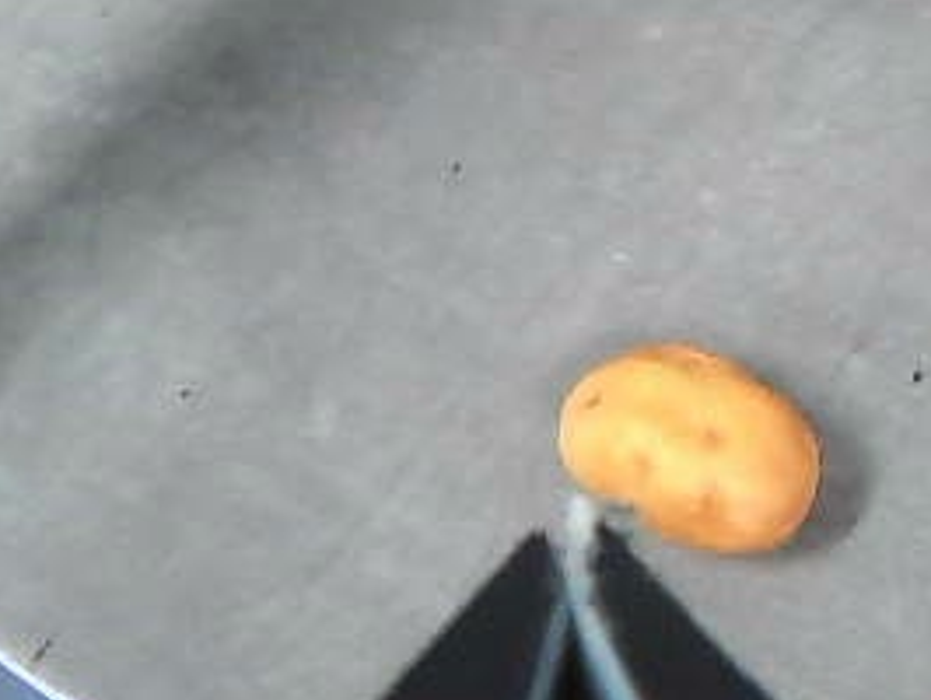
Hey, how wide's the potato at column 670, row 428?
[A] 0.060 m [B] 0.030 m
A
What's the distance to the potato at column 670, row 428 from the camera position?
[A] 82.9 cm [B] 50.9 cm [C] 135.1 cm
B
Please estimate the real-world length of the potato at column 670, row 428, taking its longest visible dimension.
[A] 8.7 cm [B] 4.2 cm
A
